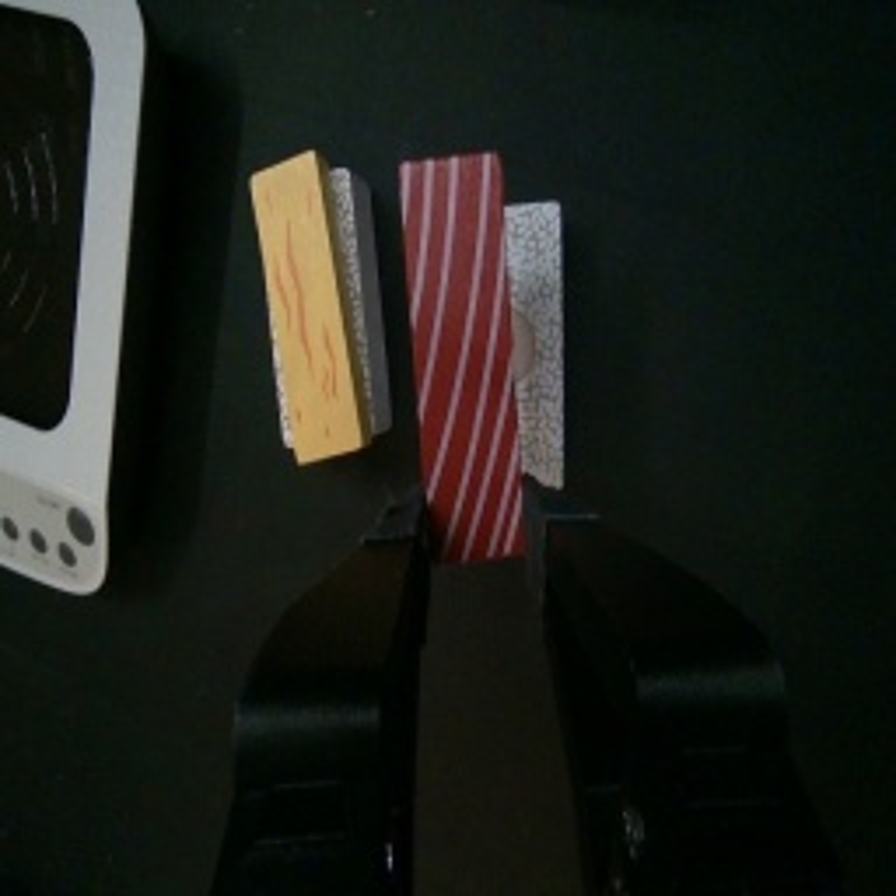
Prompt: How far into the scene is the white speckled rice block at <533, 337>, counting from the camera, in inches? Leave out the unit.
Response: 7.0

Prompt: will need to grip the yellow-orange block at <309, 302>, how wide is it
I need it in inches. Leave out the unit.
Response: 1.0

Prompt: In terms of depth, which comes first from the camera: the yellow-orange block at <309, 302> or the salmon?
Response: salmon

